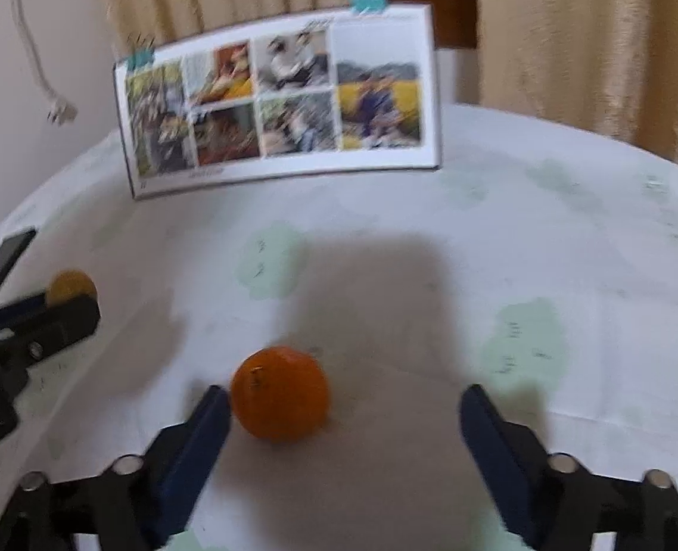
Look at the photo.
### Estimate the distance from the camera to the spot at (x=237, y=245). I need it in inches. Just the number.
9.5

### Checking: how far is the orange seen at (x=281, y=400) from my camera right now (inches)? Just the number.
4.8

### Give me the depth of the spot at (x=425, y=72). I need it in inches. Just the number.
10.0

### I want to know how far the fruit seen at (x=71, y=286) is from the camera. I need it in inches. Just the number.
4.9

